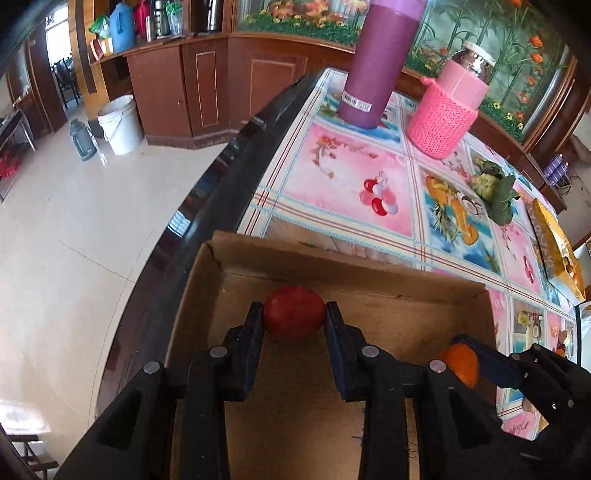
Query: The red tomato at [294, 312] doesn't move. Which way, right or left, does the white bucket at [124, 122] need to travel in the image to reach it?
Result: right
Query: Which horizontal direction does the orange fruit at [458, 357] take toward the red tomato at [294, 312] in this image, right or left?
Result: left
Query: The orange fruit at [458, 357] is the target. Which way does the purple tumbler at [366, 72] have to move in the image to reach it, right or left?
Result: right
Query: On screen, relative to the red tomato at [294, 312], is the brown cardboard tray at [294, 427] up or down?
Result: down
